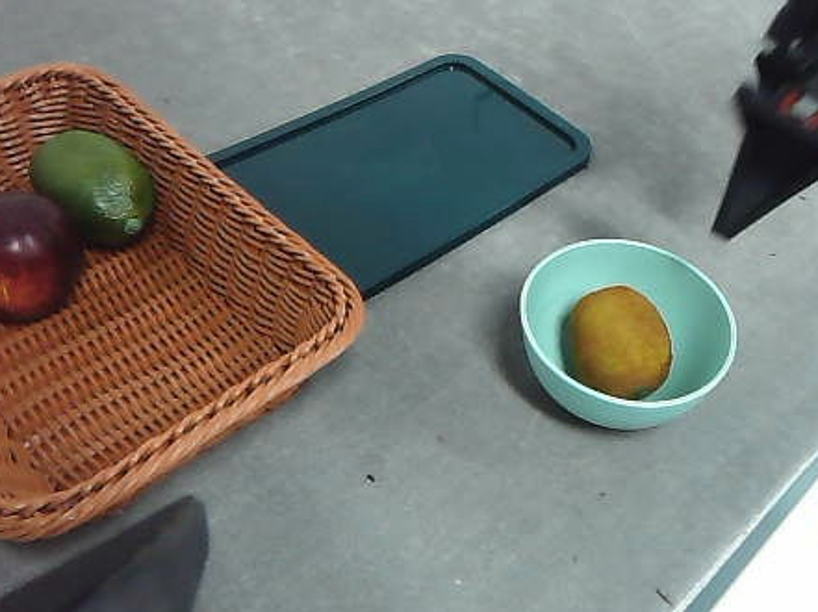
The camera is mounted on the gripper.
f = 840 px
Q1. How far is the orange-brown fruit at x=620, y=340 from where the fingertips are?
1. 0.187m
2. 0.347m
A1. 2.

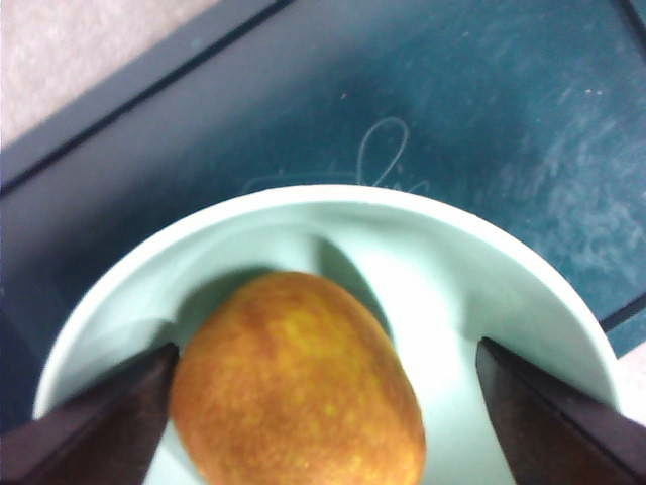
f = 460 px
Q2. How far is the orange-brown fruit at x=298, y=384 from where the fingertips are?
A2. 0.022m

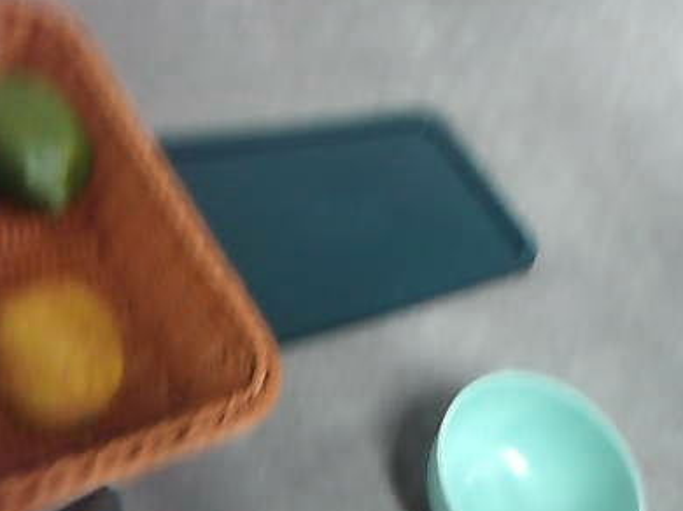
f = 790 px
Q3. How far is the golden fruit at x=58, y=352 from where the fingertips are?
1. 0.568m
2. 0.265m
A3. 2.

